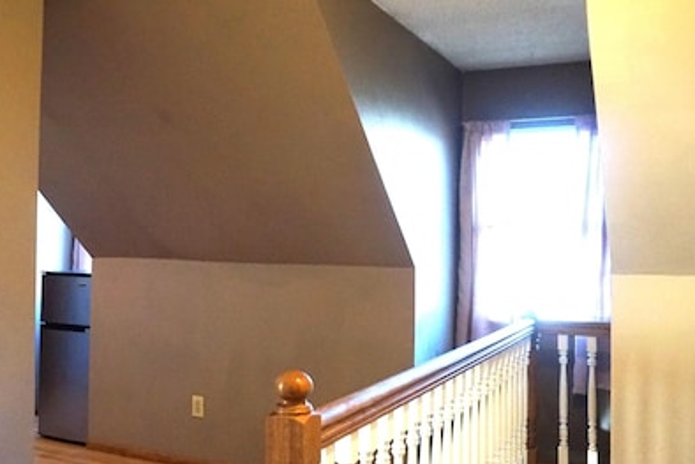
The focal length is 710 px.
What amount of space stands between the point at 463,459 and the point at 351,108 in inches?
55.4

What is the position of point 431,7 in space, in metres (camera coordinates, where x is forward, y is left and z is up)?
(3.12, -0.36, 0.97)

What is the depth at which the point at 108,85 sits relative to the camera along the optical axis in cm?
320

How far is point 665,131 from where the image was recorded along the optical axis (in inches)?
97.6

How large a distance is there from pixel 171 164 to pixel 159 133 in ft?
0.67

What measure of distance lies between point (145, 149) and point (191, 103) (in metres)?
0.47

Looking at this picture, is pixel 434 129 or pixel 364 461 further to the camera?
pixel 434 129

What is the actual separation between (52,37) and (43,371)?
241 centimetres

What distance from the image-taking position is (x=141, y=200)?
12.3ft

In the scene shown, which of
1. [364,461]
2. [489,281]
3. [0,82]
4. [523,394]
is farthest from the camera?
[489,281]

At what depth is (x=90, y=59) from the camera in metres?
3.10

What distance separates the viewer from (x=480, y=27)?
3390mm

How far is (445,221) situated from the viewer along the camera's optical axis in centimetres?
394

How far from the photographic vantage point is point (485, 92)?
4.19 meters

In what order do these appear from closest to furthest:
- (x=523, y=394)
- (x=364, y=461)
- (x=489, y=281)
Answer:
1. (x=364, y=461)
2. (x=523, y=394)
3. (x=489, y=281)

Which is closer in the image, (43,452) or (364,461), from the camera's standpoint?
(364,461)

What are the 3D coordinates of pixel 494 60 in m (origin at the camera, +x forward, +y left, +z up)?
(3.99, -0.80, 0.94)

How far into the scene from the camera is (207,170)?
3.44 m

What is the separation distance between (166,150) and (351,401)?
218cm

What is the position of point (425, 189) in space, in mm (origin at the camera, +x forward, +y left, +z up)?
(3659, -392, 216)

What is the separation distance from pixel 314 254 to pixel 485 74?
1.50 m

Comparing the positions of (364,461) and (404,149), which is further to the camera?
(404,149)

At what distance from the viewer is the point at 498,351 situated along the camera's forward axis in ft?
8.97
